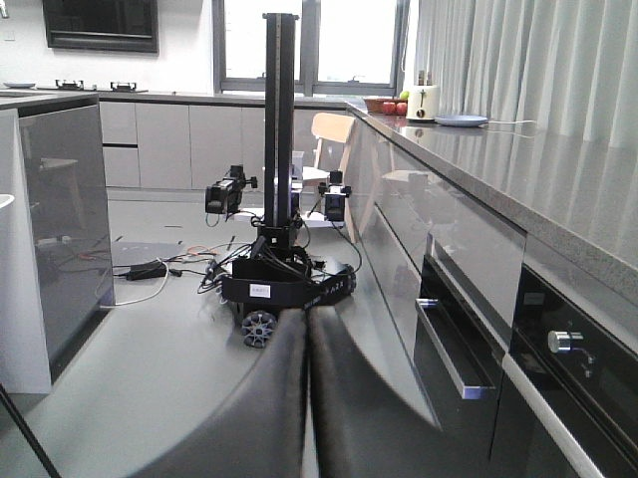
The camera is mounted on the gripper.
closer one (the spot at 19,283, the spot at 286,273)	the spot at 19,283
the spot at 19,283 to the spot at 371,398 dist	1.71 meters
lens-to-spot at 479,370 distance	1.04 meters
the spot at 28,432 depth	1.20 meters
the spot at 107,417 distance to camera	1.51 meters
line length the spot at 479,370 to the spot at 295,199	1.40 meters
